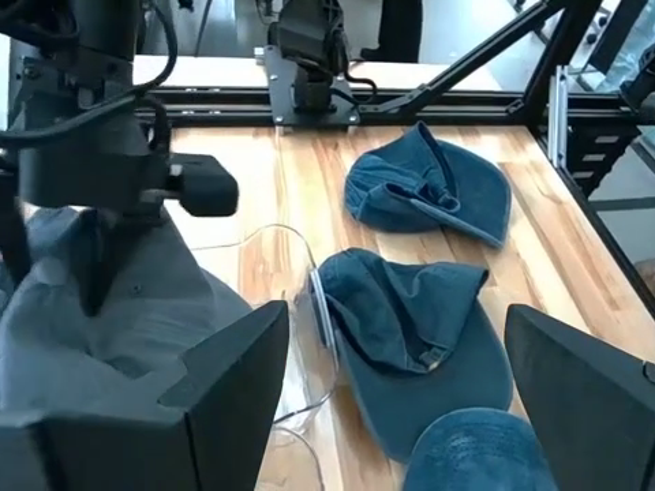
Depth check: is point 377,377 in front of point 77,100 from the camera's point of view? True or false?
false
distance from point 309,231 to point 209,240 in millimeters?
118 mm
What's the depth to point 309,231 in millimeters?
554 mm
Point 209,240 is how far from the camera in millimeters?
532 mm
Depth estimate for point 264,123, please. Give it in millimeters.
677 mm
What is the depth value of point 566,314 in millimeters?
503 mm
